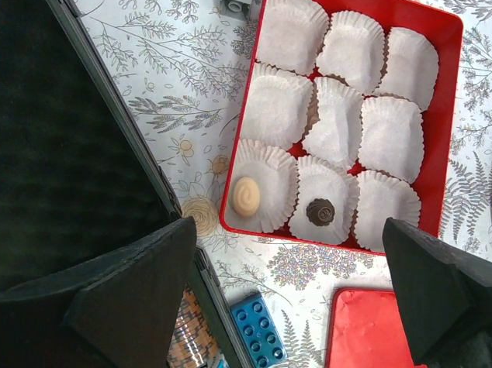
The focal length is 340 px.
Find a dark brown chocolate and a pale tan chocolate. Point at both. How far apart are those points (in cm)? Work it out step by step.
Dark brown chocolate: pixel (321, 211), depth ≈ 33.3 cm
Pale tan chocolate: pixel (245, 194), depth ≈ 32.0 cm
Difference across the image ≈ 7.6 cm
Depth difference = 33.3 − 32.0 = 1.3 cm
Straight-line distance = √(difference across the image² + depth difference²) = √(7.6² + 1.3²) = 7.7 cm
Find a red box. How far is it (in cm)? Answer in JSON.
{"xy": [448, 111], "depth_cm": 32.8}
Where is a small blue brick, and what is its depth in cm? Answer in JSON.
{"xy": [255, 337], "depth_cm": 31.0}
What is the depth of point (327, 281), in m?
0.348
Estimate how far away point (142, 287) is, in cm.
9.7
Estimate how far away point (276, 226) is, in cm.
32.1
